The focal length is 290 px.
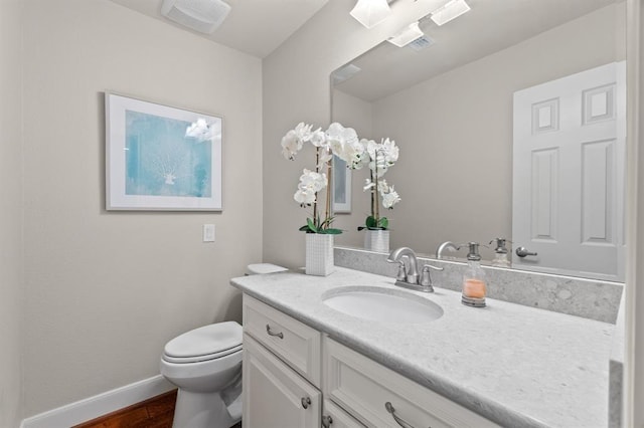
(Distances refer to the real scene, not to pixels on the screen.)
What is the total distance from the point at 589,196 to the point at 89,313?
228 cm

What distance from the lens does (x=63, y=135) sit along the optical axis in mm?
1533

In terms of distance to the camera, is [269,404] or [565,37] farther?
[269,404]

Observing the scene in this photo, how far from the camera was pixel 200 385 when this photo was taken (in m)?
1.40

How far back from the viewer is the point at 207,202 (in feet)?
6.53

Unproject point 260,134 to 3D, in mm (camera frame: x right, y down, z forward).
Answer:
(-483, -625, 2273)

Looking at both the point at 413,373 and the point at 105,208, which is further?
the point at 105,208

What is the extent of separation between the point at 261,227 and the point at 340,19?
1.48 meters

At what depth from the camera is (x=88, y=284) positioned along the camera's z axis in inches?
63.3

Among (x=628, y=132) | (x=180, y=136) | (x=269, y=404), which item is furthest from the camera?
(x=180, y=136)

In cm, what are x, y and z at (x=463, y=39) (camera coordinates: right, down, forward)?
(55, -68, 114)

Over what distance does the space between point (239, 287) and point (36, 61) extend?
1550mm

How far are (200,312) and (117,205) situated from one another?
2.85ft

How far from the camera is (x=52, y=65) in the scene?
59.2 inches

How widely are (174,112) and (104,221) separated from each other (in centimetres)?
78

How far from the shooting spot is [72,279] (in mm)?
1567

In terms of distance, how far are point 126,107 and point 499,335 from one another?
206 centimetres

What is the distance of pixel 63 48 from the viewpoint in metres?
1.53

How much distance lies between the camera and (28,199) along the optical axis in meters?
1.45

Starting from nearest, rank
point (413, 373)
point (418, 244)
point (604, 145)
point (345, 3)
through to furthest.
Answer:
point (413, 373) < point (604, 145) < point (418, 244) < point (345, 3)

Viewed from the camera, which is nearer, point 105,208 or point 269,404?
point 269,404

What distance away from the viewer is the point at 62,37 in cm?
153

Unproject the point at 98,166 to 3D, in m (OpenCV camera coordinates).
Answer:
(-1.25, -0.27, 1.63)
